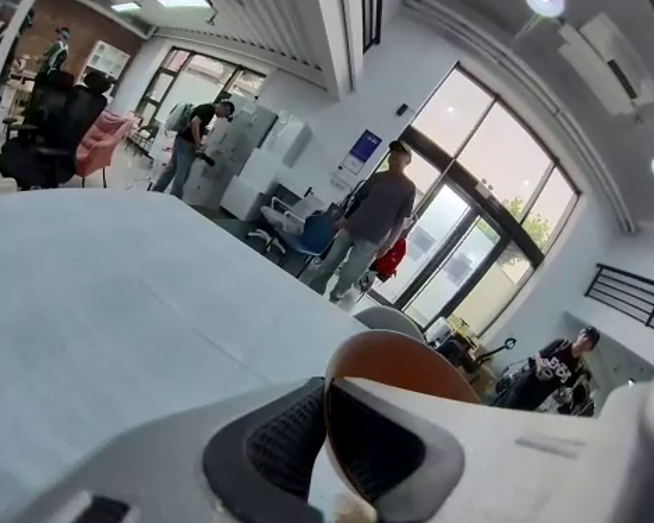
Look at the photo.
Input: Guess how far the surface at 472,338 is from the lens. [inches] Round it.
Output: 110 in.
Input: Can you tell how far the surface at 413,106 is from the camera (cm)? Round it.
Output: 281 cm.
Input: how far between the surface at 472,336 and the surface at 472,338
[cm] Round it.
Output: 3 cm.
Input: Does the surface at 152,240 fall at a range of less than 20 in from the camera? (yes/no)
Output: Yes.
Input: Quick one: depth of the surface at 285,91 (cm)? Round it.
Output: 297 cm.
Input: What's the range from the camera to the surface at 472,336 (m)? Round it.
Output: 2.81 m.
